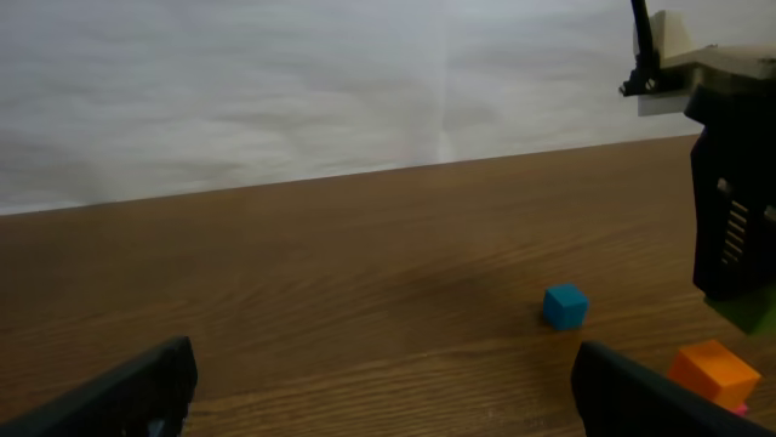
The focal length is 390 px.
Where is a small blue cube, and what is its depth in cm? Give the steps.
Pixel: (566, 304)
Opposite edges: (566, 284), (566, 329)
Span in the image = 329 - 284 = 45 px
Physical span ≈ 3.9 cm
Distance = focal length × physical span / span in the image = 390 × 3.9 / 45 = 33.8 cm
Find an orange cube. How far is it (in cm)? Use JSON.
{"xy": [707, 370], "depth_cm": 21.9}
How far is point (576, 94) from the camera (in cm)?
67.1
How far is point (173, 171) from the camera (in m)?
0.582
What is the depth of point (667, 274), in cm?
39.9
